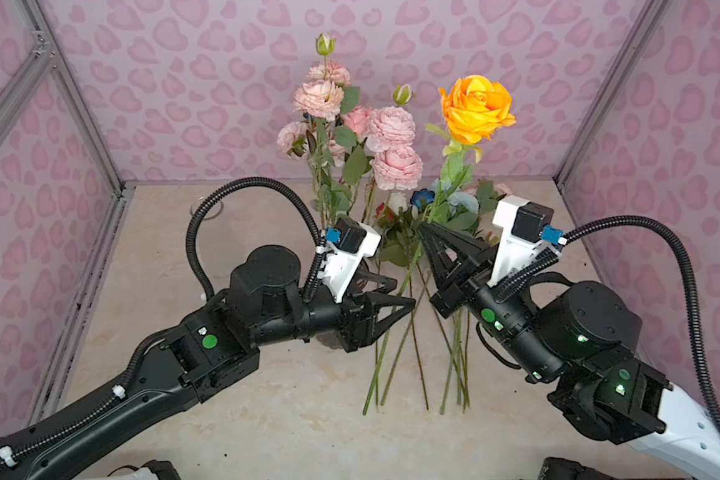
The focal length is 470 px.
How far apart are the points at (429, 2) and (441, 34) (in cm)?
7.7
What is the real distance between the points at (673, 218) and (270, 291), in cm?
86.8
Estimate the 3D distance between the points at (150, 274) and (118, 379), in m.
0.631
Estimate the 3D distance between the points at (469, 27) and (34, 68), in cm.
86.1
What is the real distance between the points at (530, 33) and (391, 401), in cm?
79.1
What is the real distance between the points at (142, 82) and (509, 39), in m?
0.799
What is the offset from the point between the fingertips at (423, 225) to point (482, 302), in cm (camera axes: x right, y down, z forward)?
4.9, 8.2, -6.2
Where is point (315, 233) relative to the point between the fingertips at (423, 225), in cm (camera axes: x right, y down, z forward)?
-12.9, 0.9, -3.7
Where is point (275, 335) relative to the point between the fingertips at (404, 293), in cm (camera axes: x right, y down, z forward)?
-16.0, 3.6, -7.6
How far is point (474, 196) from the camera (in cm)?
111.6
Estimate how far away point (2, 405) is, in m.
0.838
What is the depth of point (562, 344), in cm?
42.7
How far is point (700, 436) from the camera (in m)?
0.430
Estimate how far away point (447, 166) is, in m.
0.502
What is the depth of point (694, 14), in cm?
84.6
